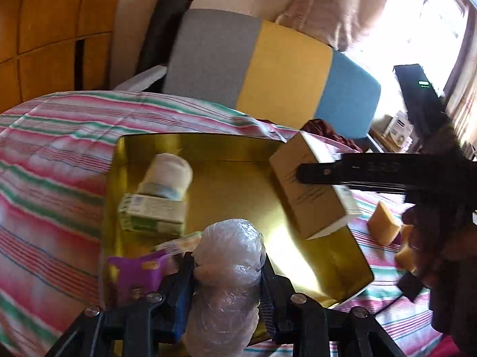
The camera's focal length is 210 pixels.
### If the yellow sponge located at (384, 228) tows the white crinkled plastic wad behind it, which way is the pair heading in the image, left or right?
right

### In the image, which direction should the yellow sponge be nudged to increase its distance from the white crinkled plastic wad, left or right?
right

### Should the camera pan left to bring the box located at (149, 214) to the centre of the shot?
yes

